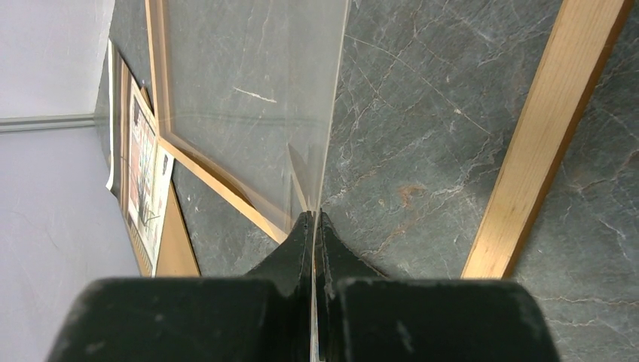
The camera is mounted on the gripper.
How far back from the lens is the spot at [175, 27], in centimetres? 37.4 cm.
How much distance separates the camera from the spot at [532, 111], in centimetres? 13.5 cm.
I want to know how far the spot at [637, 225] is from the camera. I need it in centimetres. 12.1 cm.
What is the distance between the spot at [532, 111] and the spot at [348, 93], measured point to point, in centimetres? 10.6 cm.
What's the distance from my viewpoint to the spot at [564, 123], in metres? 0.127 m.
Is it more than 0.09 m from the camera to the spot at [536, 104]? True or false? True.
